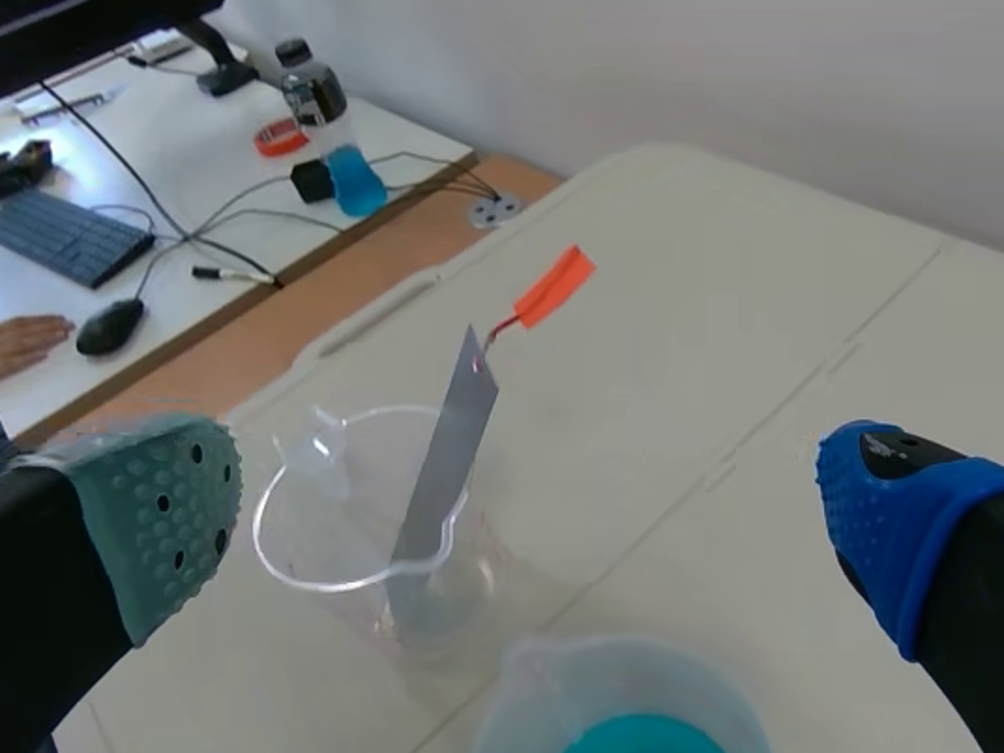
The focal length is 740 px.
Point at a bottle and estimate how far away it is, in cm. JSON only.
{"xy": [313, 94], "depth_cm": 89.0}
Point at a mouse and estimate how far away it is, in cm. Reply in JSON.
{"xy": [109, 328], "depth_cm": 91.5}
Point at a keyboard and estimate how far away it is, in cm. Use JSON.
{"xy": [72, 240], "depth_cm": 110.0}
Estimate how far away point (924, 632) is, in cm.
9.3
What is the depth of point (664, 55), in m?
0.736
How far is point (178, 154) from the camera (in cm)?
125.0
